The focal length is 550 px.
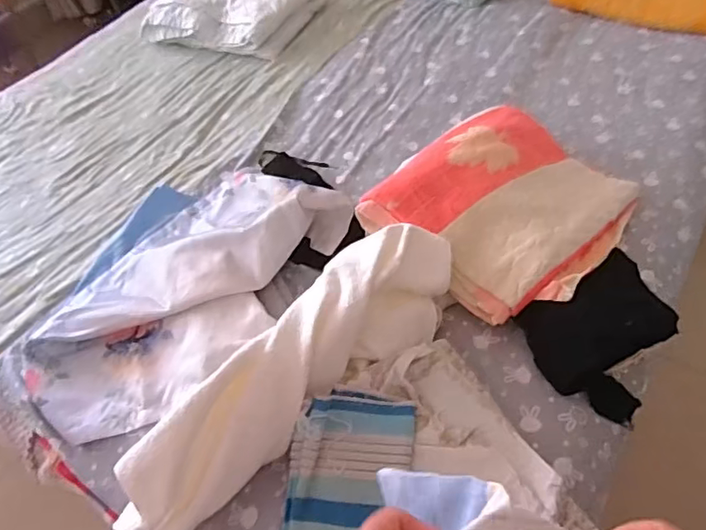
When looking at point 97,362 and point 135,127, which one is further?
point 135,127

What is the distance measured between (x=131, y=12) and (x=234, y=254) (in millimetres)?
1286

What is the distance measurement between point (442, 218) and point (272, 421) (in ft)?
1.462

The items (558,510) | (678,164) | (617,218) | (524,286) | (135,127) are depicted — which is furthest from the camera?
(135,127)

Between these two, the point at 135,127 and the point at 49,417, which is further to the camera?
the point at 135,127

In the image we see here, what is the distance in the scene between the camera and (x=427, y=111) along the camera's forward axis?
54.57 inches

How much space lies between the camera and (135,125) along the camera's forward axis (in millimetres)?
1465

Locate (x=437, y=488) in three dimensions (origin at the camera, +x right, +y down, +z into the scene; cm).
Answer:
(6.5, 16.9, 42.8)

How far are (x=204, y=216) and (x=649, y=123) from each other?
105.8cm

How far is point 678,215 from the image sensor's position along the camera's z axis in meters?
1.125

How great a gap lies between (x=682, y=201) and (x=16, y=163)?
5.175 ft

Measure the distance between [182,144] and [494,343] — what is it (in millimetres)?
919

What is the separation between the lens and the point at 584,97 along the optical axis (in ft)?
4.486

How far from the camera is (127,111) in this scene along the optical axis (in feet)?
4.954

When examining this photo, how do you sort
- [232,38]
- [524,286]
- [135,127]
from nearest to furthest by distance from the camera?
[524,286], [135,127], [232,38]

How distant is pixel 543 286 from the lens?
0.925 meters

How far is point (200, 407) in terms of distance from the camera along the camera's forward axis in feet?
2.553

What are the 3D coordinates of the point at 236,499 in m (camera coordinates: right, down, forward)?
(-0.171, 0.346, 0.852)

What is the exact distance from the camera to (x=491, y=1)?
65.12 inches

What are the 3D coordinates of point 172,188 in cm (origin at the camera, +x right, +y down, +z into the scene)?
(-41.1, -17.7, 128.0)

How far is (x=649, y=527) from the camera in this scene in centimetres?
34.5

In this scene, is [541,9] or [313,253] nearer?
[313,253]

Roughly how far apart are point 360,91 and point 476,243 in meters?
0.651
